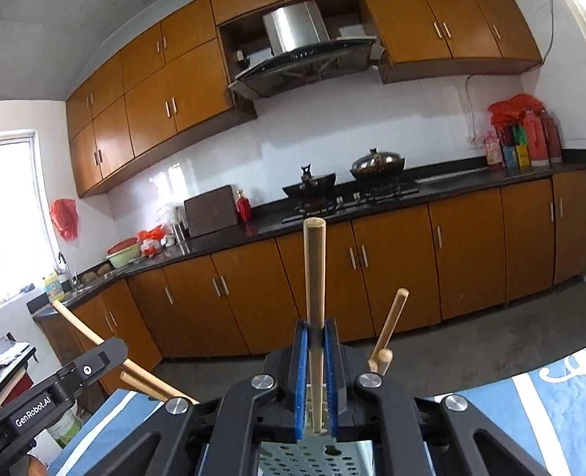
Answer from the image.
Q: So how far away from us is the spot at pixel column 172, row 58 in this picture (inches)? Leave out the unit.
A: 57.1
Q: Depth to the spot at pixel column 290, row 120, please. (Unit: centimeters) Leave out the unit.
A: 178.5
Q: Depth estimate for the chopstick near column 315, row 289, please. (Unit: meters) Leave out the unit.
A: 0.103
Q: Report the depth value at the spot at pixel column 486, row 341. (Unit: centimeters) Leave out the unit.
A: 109.4
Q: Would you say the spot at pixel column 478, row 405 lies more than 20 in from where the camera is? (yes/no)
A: no
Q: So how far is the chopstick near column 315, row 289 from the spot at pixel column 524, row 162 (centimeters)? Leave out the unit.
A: 193.7
